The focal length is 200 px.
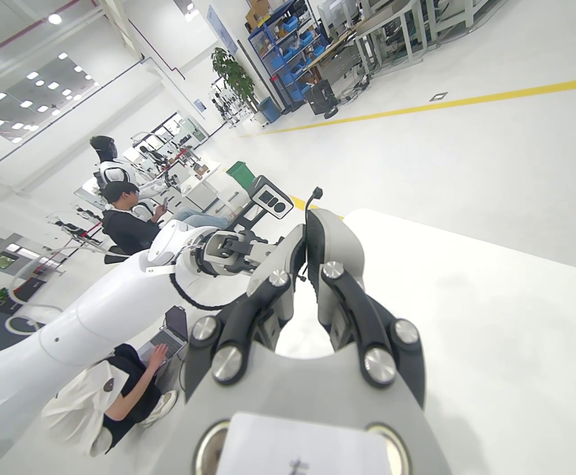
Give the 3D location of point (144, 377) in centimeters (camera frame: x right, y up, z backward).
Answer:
(-100.3, -96.8, -125.3)

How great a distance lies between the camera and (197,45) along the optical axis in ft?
16.631

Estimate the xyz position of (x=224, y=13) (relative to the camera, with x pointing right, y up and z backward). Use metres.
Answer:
(-1.502, 3.896, -3.742)

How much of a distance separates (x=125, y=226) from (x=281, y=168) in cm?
191.5

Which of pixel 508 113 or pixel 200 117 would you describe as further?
pixel 200 117

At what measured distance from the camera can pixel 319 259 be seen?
104mm

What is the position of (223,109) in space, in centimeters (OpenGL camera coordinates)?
(-227.9, 314.0, -559.4)

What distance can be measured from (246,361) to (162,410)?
184.7 cm

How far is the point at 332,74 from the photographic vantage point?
148.17 inches

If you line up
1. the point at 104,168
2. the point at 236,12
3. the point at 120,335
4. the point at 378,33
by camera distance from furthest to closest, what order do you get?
the point at 236,12
the point at 378,33
the point at 104,168
the point at 120,335

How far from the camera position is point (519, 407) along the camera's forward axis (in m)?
0.229

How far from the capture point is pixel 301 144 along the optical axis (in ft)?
10.427

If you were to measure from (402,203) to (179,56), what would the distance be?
6.644 metres

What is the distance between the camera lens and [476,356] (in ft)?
0.901

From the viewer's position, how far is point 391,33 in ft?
10.938

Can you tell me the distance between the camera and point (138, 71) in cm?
489.9

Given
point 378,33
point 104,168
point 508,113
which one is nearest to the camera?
point 508,113

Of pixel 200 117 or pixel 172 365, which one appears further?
pixel 200 117

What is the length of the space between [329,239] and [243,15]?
18.292 feet

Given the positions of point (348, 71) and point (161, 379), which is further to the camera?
point (348, 71)

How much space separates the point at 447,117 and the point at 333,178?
111.2 centimetres

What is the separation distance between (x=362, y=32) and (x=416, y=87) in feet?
5.085

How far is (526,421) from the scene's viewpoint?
22.0 centimetres
